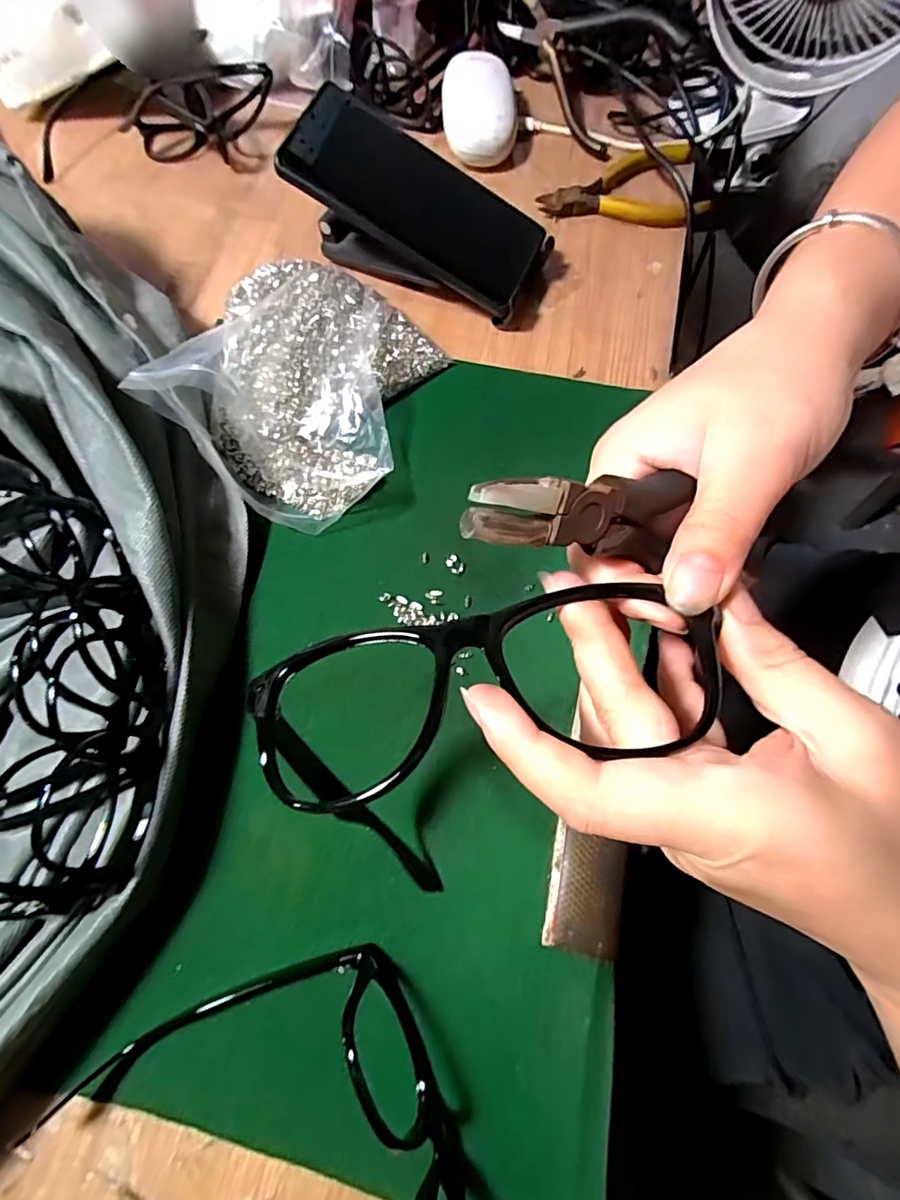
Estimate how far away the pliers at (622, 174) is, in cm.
39.7
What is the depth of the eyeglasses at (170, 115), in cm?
40.2
